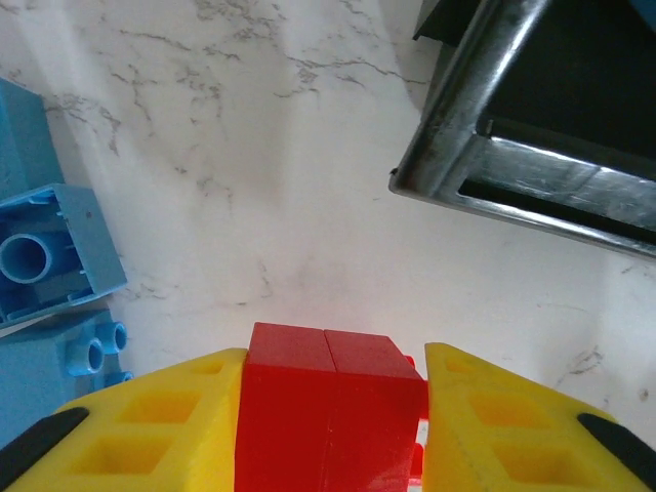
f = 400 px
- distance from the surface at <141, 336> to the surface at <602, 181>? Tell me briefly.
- Roughly 13.9 cm in a straight line.
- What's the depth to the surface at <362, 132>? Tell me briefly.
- Its depth is about 13.1 cm.
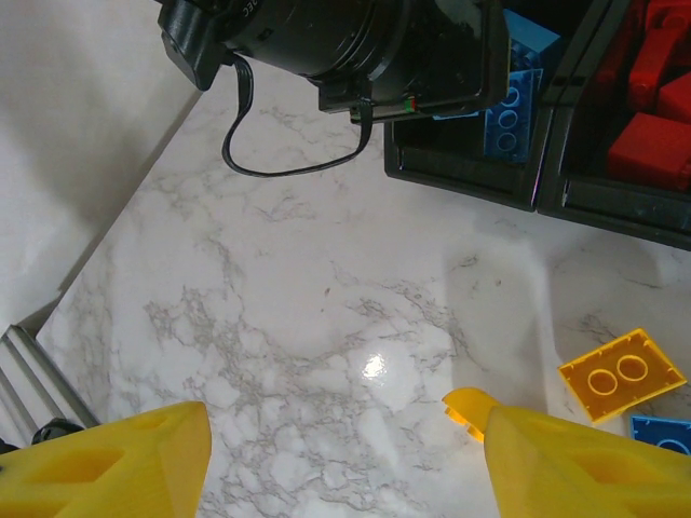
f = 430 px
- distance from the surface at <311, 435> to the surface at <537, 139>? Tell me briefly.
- Roughly 24.6 cm in a straight line.
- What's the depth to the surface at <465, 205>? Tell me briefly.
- Its depth is about 32.7 cm.
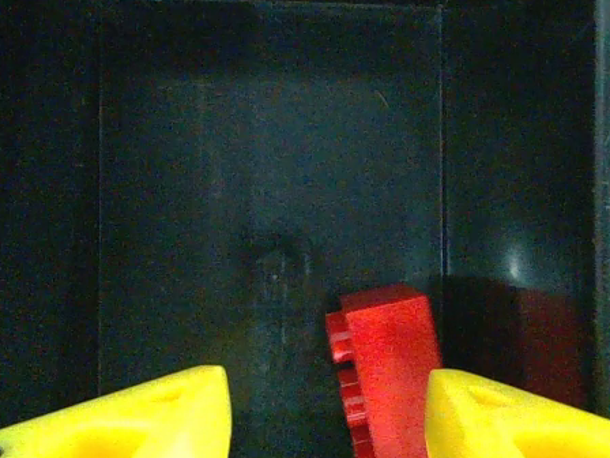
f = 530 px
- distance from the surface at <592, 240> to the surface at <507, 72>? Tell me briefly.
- Roughly 4.8 cm in a straight line.
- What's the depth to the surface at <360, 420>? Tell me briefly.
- Its depth is about 12.4 cm.
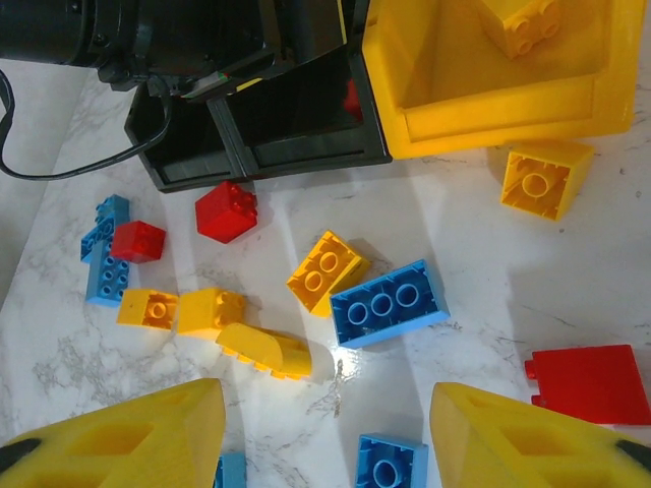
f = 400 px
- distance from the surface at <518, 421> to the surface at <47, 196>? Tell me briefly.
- Roughly 72.7 cm in a straight line.
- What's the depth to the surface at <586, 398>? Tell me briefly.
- Its depth is about 17.0 cm.
